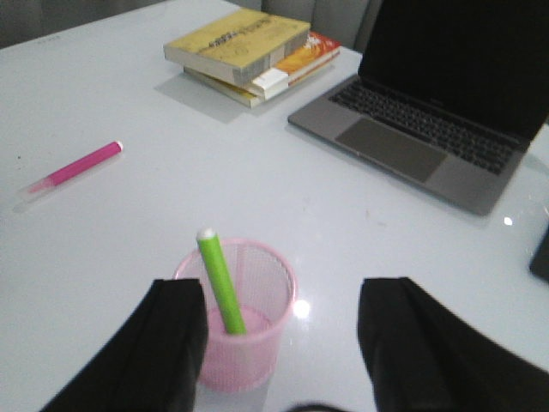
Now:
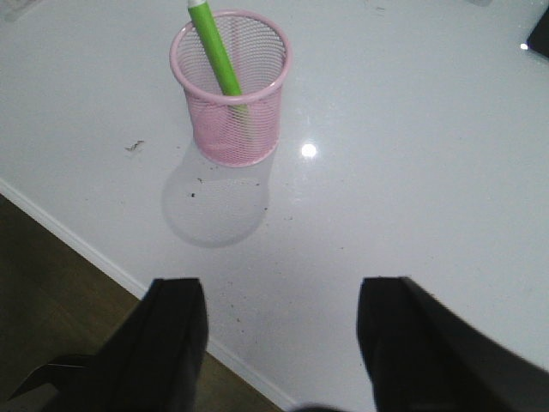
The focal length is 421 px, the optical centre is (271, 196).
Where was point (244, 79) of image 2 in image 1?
[245, 296]
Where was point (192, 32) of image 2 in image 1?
[197, 260]
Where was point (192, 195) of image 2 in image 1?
out of view
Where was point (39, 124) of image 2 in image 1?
[20, 330]
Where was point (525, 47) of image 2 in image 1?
[526, 272]
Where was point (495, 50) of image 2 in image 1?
[497, 275]
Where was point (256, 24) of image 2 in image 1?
[263, 254]
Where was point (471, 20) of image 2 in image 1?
[470, 241]
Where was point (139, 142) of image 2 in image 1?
hidden
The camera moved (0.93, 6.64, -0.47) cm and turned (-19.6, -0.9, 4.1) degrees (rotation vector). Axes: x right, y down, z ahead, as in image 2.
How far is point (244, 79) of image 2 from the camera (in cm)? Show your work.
In image 1: (245, 296)
Lens distortion: small
Corrected for the turn = (245, 296) rotated by (19.6, 0.9, -4.1) degrees = (254, 151)
Shift in y = 151 - 79 = 72 px
Pixels from centre = 151 - 196 = -45 px
Depth = (focal length * move down - pixels from centre * move ahead) / shift = (421 * 6.64 - (-45) * (-0.47)) / 72 = (2795.44 - 21.15) / 72 = 2774.29 / 72 = 38.5 cm
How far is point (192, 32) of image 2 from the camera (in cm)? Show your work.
In image 1: (197, 260)
Lens distortion: small
Corrected for the turn = (197, 260) rotated by (19.6, 0.9, -4.1) degrees = (203, 120)
Shift in y = 120 - 32 = 88 px
Pixels from centre = 120 - 196 = -76 px
Depth = (focal length * move down - pixels from centre * move ahead) / shift = (421 * 6.64 - (-76) * (-0.47)) / 88 = (2795.44 - 35.72) / 88 = 2759.72 / 88 = 31.4 cm
